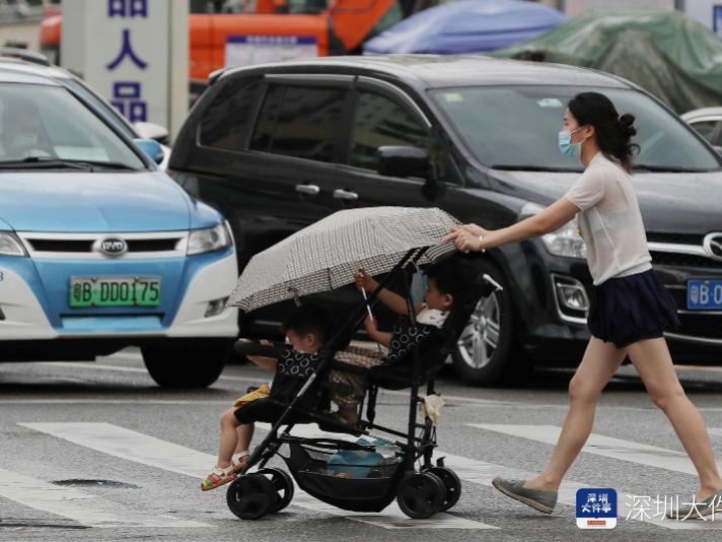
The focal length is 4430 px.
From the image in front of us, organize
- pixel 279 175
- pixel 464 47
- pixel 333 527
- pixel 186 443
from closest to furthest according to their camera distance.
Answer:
pixel 333 527 → pixel 186 443 → pixel 279 175 → pixel 464 47

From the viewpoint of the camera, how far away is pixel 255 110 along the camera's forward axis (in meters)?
29.7

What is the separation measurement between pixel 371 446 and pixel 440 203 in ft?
33.7

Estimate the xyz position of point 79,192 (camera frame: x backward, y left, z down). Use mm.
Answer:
(-24098, 1531, -428)

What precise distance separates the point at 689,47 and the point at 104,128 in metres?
27.6

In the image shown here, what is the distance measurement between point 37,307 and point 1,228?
455mm

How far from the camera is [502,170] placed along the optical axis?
2600 centimetres

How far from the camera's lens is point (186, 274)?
78.9ft

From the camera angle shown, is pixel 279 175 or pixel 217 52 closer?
pixel 279 175

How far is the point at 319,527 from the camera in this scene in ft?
50.9

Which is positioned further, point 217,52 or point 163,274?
point 217,52

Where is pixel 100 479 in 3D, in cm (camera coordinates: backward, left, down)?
(-1769, 104, 83)

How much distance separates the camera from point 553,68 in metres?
28.7

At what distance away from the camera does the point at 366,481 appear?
15.7 meters

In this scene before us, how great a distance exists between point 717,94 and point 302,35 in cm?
1611

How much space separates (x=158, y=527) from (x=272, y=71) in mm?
14841

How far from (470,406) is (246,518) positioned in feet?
25.8

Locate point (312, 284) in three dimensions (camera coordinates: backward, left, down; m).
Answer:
(-15.67, 0.17, 0.05)

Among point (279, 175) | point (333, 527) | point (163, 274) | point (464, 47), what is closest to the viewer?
point (333, 527)

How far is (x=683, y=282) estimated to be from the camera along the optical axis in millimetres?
24839

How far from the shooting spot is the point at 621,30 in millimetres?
53742

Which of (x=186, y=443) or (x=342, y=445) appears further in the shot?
(x=186, y=443)

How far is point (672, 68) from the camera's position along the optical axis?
53.4 m
